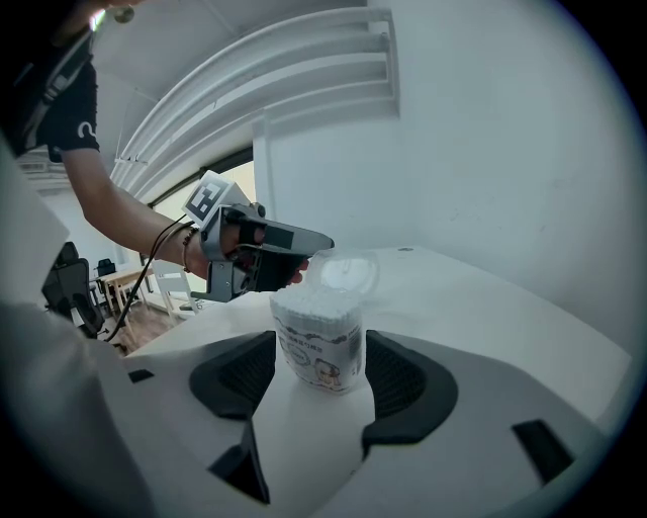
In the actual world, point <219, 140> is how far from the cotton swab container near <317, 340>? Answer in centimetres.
166.3 cm
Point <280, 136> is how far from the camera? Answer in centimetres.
92.8 cm
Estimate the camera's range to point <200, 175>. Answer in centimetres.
135.7 cm
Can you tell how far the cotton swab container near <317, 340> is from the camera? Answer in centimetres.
7.5 cm
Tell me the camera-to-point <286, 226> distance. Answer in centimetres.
15.7 cm
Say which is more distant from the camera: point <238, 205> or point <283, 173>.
point <283, 173>
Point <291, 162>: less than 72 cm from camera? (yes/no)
no
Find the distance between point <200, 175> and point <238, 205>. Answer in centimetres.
195.7 cm
